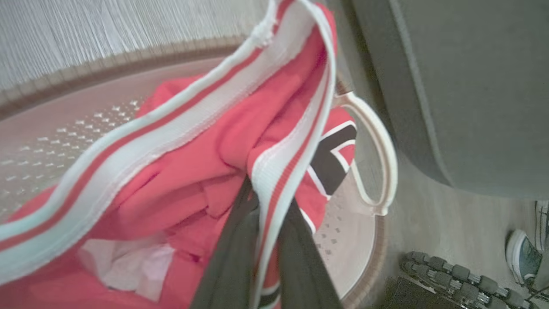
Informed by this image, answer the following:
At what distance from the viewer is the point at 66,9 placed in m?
0.230

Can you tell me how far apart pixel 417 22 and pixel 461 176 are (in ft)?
0.685

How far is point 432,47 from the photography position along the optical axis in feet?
0.788

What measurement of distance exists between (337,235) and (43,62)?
39.0 cm

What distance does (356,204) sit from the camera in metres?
0.223

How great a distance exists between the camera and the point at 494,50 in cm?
19.8

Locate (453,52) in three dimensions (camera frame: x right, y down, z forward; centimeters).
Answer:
(19.8, -11.3, 22.6)

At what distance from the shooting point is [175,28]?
282 mm

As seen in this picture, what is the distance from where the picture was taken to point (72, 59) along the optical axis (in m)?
0.235

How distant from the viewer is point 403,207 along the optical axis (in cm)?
47.2

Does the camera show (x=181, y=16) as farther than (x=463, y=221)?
No

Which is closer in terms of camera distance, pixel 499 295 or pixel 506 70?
pixel 506 70

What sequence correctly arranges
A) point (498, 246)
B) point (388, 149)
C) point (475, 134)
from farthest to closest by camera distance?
point (498, 246) > point (475, 134) > point (388, 149)

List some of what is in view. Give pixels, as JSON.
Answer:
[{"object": "clothing", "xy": [190, 171]}]

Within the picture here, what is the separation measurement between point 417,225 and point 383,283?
16.0cm

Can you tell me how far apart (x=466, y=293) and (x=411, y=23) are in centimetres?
38.2

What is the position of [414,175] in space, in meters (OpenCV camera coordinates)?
(0.318, 0.047, 0.484)

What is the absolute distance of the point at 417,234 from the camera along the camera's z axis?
490 millimetres
